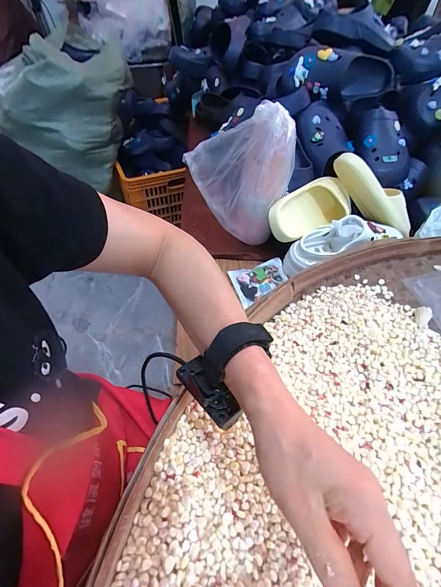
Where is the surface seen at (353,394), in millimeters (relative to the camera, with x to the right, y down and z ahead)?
(189, 144, 401)

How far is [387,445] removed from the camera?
355 mm

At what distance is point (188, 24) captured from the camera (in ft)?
3.983

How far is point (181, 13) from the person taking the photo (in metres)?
1.172

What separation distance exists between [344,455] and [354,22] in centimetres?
102.1

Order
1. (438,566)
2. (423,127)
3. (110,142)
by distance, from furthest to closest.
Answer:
(110,142)
(423,127)
(438,566)

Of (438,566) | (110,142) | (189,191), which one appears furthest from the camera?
(189,191)

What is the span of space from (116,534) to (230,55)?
112.3 cm

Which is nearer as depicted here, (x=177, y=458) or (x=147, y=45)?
(x=177, y=458)

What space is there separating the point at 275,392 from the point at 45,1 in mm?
2603

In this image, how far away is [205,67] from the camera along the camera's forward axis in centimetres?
95.9

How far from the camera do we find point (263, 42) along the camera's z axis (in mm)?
909

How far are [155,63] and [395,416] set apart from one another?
2072mm

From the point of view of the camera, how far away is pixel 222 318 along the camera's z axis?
23.7 cm

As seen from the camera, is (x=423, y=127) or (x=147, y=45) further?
(x=147, y=45)

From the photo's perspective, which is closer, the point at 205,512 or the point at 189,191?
the point at 205,512

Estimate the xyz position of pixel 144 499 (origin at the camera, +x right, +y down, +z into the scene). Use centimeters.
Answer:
(-8.5, 22.9, 31.3)

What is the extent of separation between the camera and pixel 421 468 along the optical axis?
353mm

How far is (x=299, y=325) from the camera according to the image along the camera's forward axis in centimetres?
45.6

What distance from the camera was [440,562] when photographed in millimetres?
292

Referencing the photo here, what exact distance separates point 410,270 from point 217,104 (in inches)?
31.29

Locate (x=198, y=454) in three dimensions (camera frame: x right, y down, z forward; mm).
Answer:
(-26, 194, 339)

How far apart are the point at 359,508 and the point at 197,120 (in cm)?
106.0
